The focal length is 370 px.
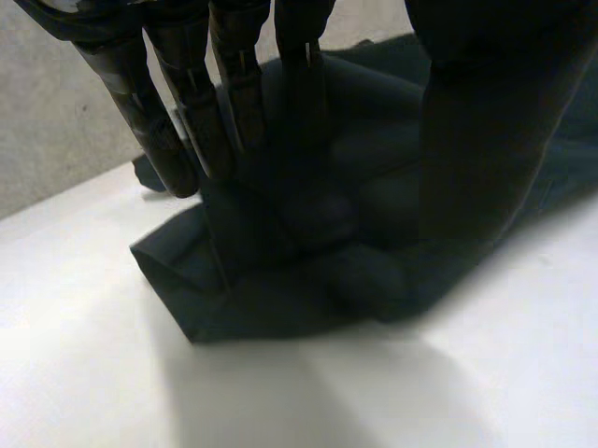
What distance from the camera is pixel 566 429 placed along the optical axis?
124 millimetres

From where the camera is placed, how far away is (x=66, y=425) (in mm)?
165

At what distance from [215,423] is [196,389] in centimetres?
2.2

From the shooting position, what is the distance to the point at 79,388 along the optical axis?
183mm

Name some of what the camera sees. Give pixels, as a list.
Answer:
- shorts [281, 299]

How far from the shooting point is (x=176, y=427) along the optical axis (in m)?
0.150

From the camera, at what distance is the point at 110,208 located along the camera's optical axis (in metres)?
0.423

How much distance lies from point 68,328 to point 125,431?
0.360ft

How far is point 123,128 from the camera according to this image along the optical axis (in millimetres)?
596

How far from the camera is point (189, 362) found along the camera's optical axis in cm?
18.1

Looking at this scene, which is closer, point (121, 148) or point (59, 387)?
point (59, 387)

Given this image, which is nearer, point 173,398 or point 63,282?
point 173,398

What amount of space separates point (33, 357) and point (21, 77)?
47.7 cm

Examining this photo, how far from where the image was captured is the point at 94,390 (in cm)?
17.9

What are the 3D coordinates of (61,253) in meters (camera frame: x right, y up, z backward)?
(-0.227, -0.025, -0.347)

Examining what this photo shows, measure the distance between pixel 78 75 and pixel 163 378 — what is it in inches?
21.50

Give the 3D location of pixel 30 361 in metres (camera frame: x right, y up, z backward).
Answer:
(-0.157, -0.079, -0.212)

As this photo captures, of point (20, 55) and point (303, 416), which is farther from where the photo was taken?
point (20, 55)
